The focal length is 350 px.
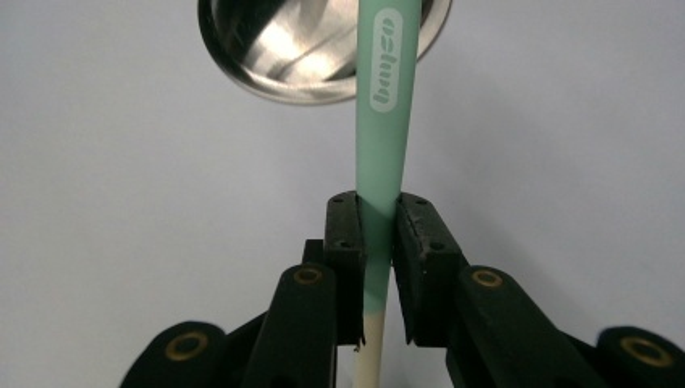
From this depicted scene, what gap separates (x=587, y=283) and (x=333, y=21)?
17.9cm

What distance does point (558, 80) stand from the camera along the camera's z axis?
17.3 centimetres

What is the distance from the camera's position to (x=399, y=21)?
0.069 metres

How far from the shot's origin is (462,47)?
18.4 centimetres

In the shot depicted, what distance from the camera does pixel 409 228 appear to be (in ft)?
0.268

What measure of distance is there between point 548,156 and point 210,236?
6.76 inches

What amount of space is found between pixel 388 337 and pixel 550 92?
141mm

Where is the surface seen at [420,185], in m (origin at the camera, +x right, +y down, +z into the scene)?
(0.039, -0.004, 0.172)

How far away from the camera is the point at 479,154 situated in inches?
6.73

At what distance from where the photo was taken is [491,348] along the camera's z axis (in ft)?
0.175

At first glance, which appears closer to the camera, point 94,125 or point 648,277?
point 648,277

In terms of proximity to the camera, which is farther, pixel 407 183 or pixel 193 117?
pixel 193 117

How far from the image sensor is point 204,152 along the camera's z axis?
0.193 meters

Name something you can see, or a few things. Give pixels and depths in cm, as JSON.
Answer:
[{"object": "spatula", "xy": [386, 122], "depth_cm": 7.9}]

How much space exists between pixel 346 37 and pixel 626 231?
0.164m

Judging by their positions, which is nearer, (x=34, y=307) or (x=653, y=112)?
(x=653, y=112)

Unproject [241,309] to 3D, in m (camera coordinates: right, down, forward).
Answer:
(-0.049, 0.057, 0.172)

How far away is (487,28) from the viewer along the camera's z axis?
0.184 meters
